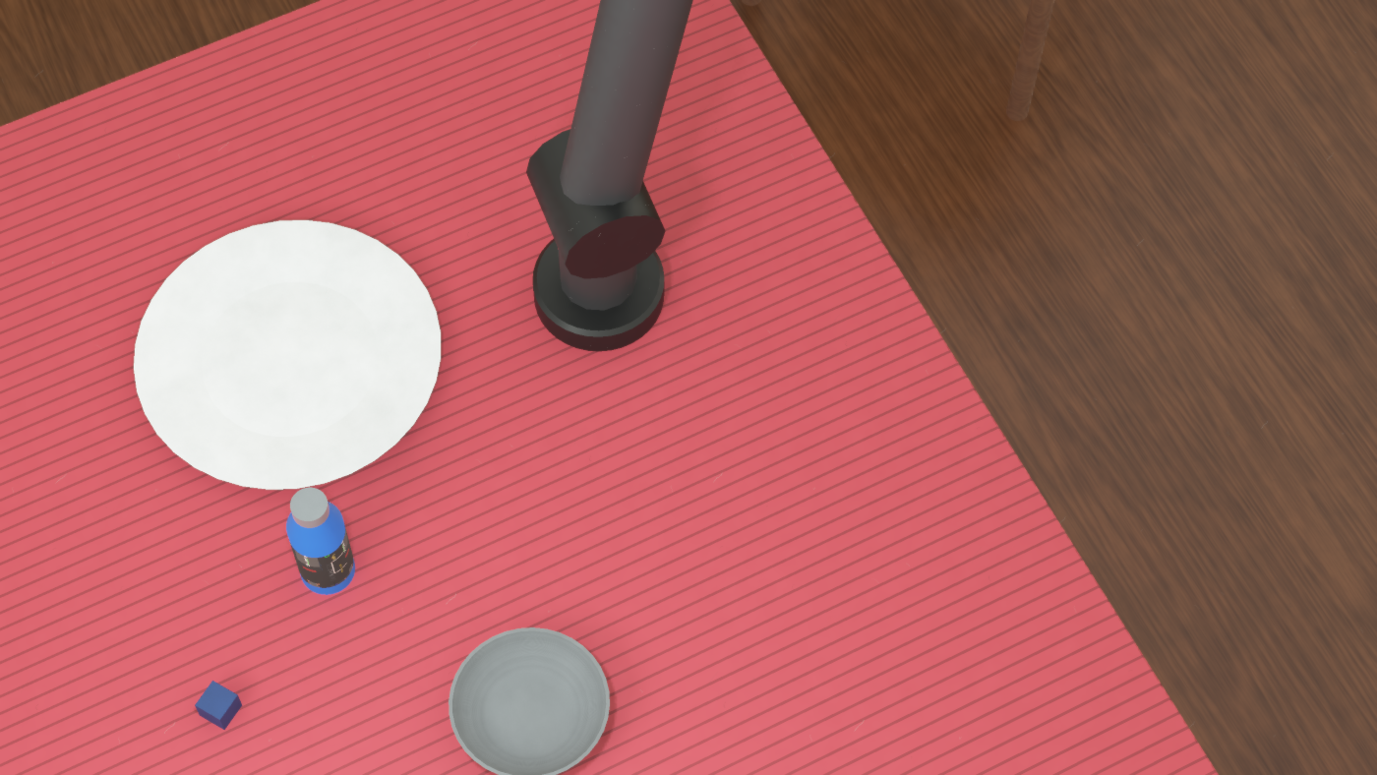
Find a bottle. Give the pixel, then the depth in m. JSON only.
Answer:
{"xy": [320, 542], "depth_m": 2.026}

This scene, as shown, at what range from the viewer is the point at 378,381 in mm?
2200

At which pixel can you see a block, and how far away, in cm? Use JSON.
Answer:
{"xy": [218, 705], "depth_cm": 203.9}

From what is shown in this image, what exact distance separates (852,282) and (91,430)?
26.97 inches

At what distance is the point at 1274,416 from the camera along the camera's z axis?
9.801ft

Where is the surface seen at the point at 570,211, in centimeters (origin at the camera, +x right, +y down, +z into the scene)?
(-9.7, -14.5, 206.1)

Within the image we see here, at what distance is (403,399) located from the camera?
218.3cm

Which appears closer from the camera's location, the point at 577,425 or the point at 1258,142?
the point at 577,425

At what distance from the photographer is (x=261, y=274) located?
7.371ft

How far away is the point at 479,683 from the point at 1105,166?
4.557ft

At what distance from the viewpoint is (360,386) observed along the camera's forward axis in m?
2.200

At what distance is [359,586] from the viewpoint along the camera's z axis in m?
2.116

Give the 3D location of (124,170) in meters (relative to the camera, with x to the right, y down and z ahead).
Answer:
(-0.519, -0.200, 2.305)

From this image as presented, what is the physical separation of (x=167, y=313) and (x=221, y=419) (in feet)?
0.378

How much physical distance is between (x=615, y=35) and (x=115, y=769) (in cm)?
72.5

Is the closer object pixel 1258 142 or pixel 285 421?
pixel 285 421

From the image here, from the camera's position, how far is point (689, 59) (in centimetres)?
236.9

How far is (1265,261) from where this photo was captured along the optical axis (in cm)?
308.7

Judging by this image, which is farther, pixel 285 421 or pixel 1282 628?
pixel 1282 628
